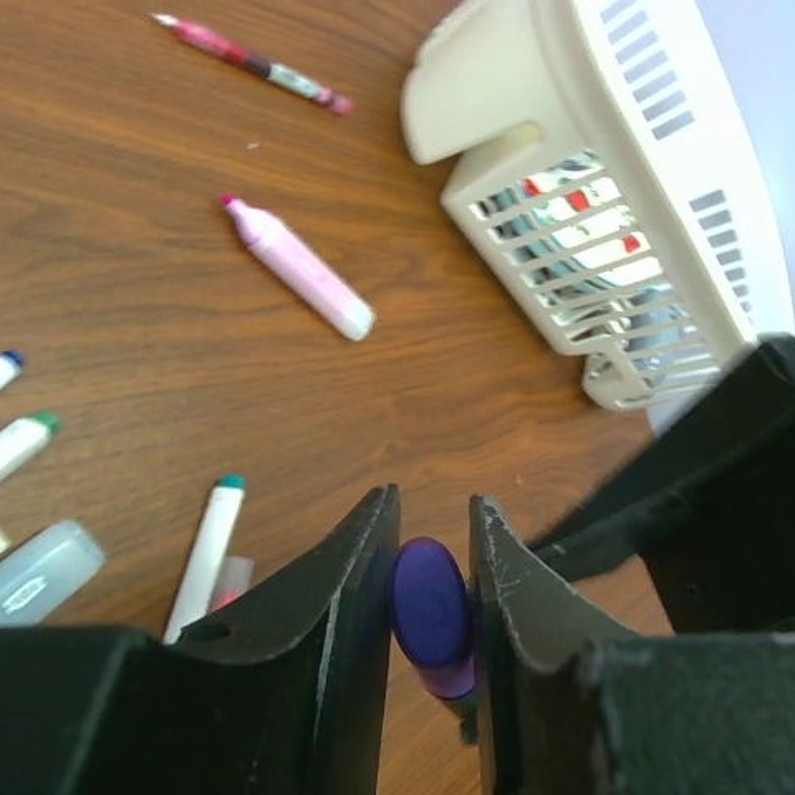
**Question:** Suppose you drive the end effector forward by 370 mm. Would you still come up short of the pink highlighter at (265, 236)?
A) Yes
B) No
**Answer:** B

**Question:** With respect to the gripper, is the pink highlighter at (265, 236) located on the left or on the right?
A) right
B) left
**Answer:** B

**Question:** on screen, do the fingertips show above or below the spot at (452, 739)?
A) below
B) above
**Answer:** B

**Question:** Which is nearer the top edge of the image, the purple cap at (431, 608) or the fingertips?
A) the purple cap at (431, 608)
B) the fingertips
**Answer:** B

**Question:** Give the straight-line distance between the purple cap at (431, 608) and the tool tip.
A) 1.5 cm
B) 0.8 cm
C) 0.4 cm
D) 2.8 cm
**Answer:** D

